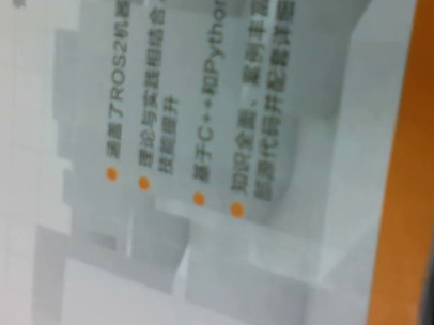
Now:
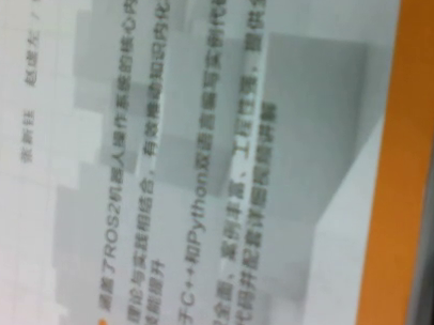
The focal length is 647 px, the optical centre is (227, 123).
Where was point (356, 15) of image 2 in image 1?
out of view
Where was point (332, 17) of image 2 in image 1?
out of view
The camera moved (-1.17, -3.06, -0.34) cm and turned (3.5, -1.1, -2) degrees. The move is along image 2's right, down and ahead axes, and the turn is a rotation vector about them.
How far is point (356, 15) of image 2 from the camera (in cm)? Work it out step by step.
Same point in image 1: out of view, so can't triangulate
Depth ≈ 10.7 cm
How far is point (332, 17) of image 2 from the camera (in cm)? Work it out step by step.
Same point in image 1: out of view, so can't triangulate
Depth ≈ 10.8 cm
